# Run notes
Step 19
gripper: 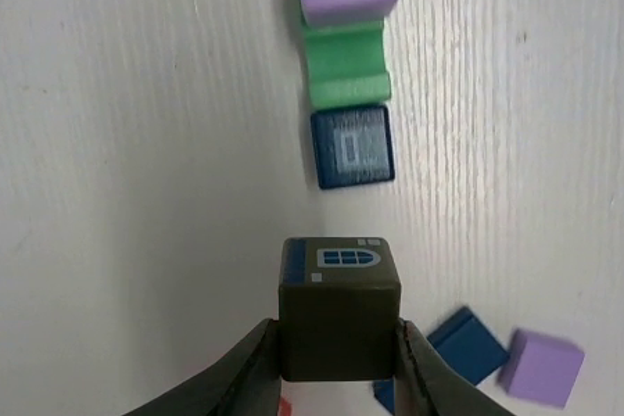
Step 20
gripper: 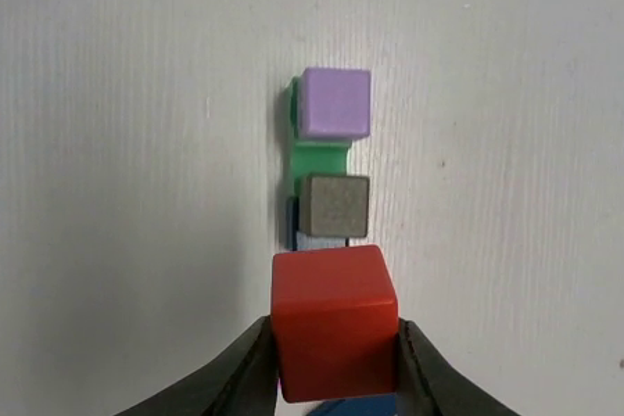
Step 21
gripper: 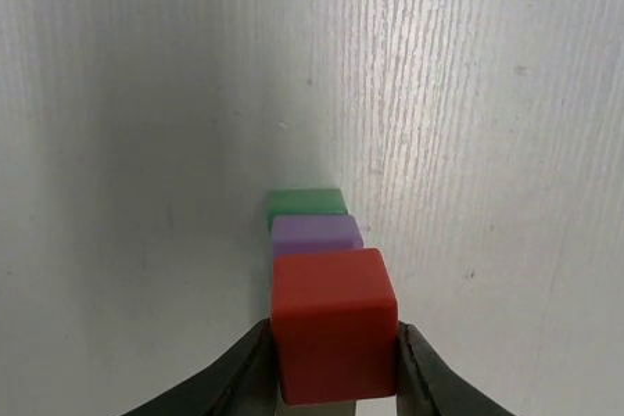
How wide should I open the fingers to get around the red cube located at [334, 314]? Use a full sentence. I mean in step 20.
The red cube located at [334, 314] measures 3.0 centimetres across.
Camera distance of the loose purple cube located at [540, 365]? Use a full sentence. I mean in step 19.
The estimated depth of the loose purple cube located at [540, 365] from the camera is 25.0 centimetres.
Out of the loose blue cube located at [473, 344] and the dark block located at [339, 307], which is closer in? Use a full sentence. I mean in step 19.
The nearer to the camera, of the loose blue cube located at [473, 344] and the dark block located at [339, 307], is the dark block.
